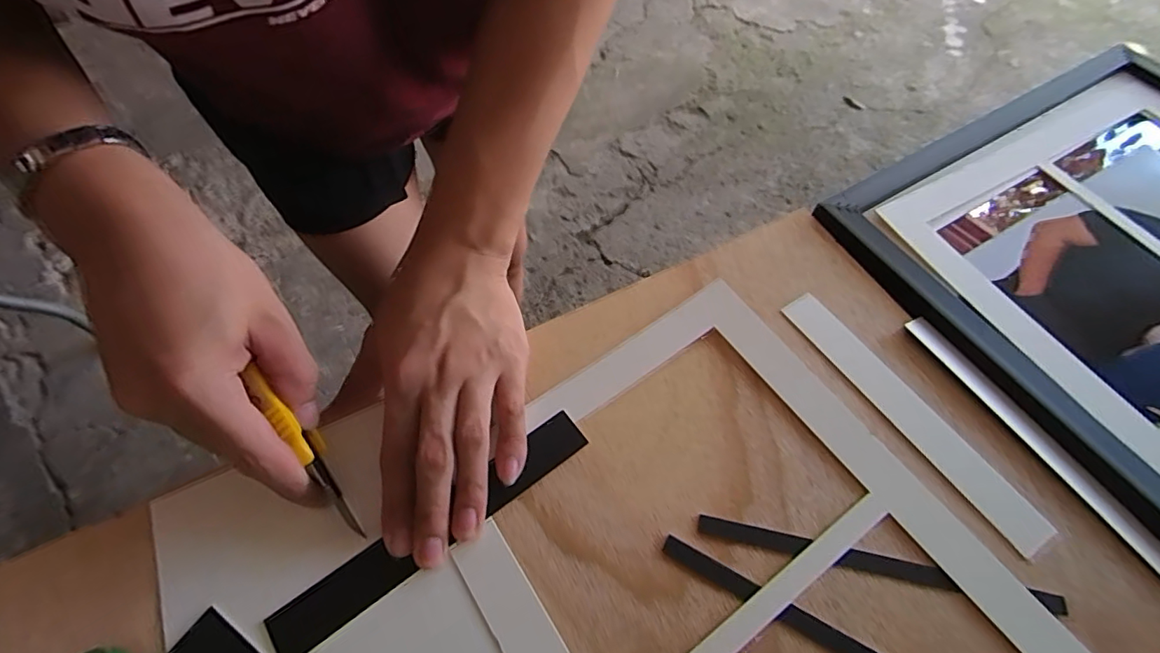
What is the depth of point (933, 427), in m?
0.30
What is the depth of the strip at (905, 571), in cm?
26.4
